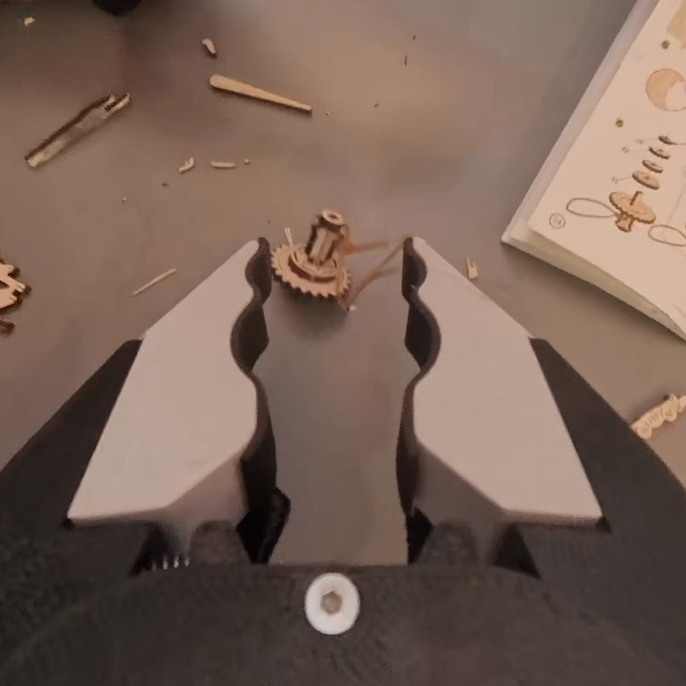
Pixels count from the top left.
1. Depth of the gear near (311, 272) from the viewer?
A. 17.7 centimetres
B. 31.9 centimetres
A
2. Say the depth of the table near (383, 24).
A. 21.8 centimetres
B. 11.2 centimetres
A
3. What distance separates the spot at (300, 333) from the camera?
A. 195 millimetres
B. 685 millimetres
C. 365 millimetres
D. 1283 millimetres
A
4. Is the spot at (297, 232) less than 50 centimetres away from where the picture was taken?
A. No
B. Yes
B
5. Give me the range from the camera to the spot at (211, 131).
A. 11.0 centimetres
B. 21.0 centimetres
B
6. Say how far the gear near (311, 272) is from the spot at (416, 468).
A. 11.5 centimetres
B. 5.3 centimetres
A
